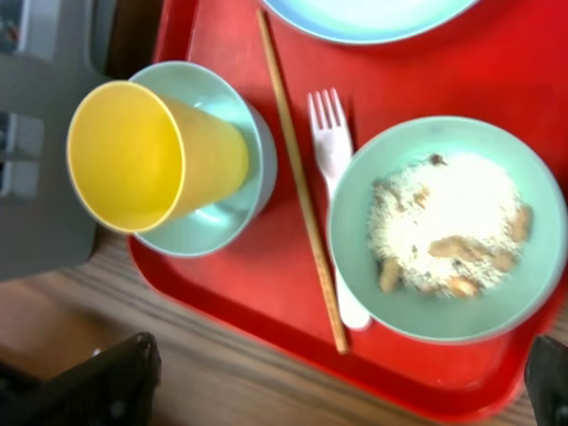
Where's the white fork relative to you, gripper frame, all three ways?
It needs 1 cm to the left, 1 cm up and 17 cm forward.

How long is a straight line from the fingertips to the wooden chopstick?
About 17 cm.

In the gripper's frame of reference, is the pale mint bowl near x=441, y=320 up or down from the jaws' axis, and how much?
The up/down offset of the pale mint bowl near x=441, y=320 from the tool axis, in gripper coordinates, is 8 cm down.

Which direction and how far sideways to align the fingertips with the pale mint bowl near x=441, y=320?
Should be 6 cm to the right.

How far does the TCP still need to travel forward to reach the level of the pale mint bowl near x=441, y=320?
About 11 cm along the axis.

